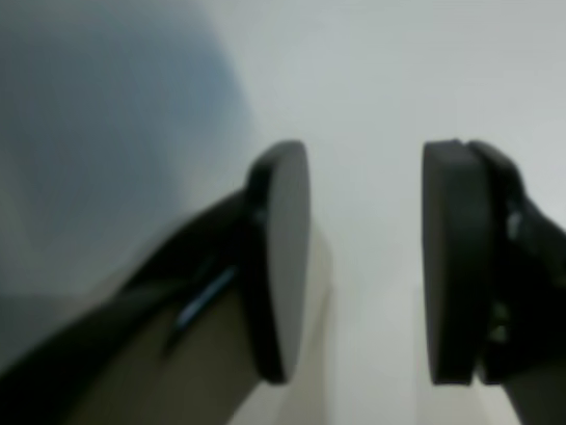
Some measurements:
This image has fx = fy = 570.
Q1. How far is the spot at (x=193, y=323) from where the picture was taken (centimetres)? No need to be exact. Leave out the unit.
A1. 8

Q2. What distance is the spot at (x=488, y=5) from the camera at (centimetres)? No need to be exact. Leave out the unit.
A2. 18

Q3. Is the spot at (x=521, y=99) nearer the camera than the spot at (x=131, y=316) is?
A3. no

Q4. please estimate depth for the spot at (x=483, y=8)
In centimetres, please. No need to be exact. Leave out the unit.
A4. 18

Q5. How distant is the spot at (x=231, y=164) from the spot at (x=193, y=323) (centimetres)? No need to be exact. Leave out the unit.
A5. 11

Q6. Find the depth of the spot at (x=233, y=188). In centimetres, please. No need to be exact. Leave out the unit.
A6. 19

